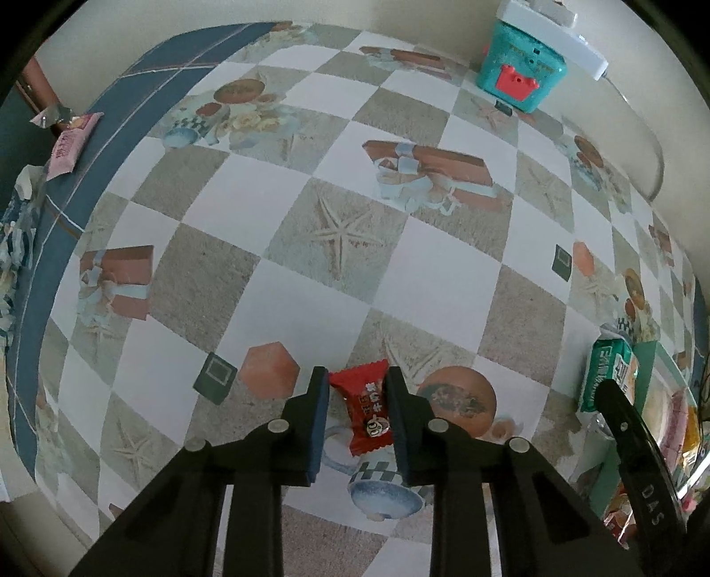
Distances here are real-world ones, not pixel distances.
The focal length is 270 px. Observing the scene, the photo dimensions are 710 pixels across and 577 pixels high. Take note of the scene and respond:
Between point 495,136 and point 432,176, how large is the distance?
93mm

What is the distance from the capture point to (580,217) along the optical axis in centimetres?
17.2

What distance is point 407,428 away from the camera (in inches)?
3.06

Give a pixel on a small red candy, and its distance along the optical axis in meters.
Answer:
(368, 413), 0.109 meters

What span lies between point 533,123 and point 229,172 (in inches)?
11.70

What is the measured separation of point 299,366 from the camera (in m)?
0.136

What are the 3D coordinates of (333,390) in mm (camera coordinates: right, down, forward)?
(-11, 44, 135)

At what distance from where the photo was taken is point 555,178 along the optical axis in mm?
178

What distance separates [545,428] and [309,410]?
0.523ft

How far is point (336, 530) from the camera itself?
0.118 m

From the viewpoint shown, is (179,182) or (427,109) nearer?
(179,182)

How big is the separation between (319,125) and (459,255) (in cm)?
13.6

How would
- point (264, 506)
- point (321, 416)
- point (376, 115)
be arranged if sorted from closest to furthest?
point (264, 506) < point (321, 416) < point (376, 115)

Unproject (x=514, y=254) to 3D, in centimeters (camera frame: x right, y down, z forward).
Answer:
(10.6, -3.4, 15.7)

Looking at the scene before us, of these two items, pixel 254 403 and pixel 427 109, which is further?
pixel 427 109

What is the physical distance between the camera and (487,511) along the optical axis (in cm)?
12.9

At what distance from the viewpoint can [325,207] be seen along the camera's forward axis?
0.154 m

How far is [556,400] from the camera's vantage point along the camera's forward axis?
140mm
